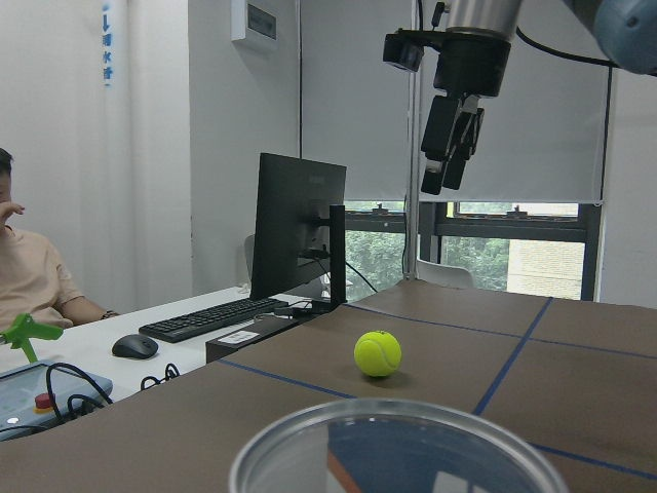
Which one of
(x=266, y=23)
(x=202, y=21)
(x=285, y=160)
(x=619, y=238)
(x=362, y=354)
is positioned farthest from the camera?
(x=266, y=23)

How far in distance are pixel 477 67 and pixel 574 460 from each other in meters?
0.418

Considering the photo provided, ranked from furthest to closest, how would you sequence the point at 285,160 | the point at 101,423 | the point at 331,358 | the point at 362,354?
the point at 285,160 → the point at 331,358 → the point at 362,354 → the point at 101,423

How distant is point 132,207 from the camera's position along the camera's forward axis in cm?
251.1

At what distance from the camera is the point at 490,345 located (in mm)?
849

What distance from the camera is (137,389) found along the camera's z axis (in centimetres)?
89.0

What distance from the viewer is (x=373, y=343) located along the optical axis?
68.5cm

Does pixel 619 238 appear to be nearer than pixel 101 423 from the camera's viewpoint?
No

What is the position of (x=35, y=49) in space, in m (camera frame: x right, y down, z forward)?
(-1.419, -0.962, 2.295)

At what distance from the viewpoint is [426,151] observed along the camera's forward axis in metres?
0.500

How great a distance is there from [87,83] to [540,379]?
2574 mm

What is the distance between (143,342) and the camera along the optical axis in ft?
3.537

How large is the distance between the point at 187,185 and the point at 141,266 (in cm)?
53.8

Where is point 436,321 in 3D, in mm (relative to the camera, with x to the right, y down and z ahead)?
(225, 153, 991)

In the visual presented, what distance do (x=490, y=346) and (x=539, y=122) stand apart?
1.951 m

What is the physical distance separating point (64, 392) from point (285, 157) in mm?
625

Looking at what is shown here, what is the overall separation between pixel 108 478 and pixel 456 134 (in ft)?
1.630

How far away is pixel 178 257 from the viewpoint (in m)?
2.396

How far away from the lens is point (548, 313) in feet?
3.494

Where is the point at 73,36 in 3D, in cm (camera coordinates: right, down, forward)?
(-131.8, -109.5, 245.1)

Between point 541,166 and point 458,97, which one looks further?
point 541,166

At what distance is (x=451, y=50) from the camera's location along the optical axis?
0.500 meters

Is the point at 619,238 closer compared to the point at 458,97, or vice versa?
the point at 458,97
